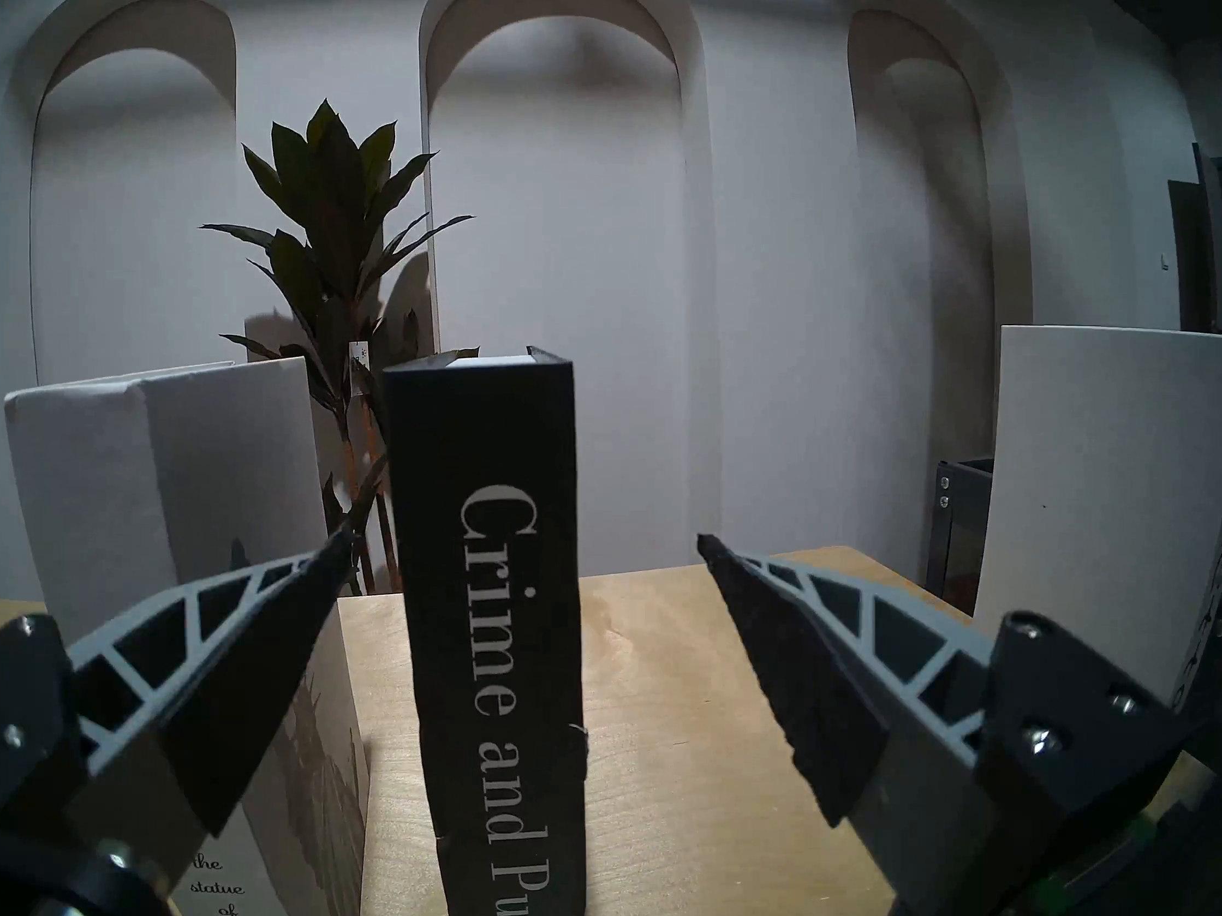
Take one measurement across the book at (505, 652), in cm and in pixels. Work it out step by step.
Real size ~ 3.8 cm
Opposite edges: (412, 661), (580, 646)
Apparent size = sqrt((580 - 412)**2 + (661 - 646)**2) = 169 px
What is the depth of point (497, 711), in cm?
11.8
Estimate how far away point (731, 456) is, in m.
1.54
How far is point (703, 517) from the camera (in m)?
1.66
